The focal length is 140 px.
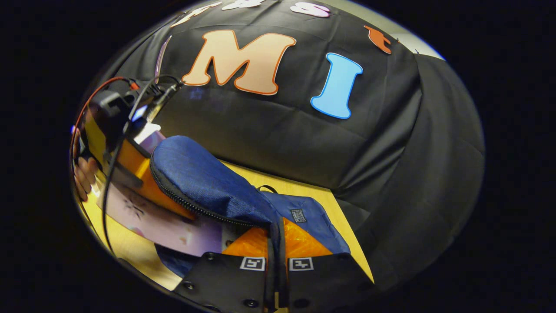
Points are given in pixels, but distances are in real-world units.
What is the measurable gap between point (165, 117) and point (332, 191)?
875 mm

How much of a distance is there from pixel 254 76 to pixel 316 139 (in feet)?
1.135

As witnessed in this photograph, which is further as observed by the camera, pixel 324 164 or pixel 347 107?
pixel 324 164

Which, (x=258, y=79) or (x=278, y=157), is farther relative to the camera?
(x=278, y=157)

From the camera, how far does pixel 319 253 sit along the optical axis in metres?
0.078

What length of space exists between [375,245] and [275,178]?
76.6cm

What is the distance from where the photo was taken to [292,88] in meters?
0.417

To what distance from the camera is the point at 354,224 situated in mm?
684

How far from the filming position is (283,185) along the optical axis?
53.4 centimetres

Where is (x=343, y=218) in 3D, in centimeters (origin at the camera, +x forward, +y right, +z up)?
(44.3, 24.3, -24.3)

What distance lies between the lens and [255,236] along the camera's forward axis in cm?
9.8

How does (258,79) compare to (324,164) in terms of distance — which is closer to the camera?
(258,79)

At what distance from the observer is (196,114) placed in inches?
17.46

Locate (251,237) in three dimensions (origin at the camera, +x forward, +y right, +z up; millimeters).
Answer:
(96, -22, -71)

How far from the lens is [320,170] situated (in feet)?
1.856

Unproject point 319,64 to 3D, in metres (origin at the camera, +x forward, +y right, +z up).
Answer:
(0.371, 0.147, 0.388)

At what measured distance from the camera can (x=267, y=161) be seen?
54.1cm

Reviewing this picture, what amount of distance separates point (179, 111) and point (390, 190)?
111.4 cm

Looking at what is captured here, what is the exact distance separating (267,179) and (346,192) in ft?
1.331

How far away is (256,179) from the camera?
0.509 metres

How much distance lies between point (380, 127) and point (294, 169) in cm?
44.4
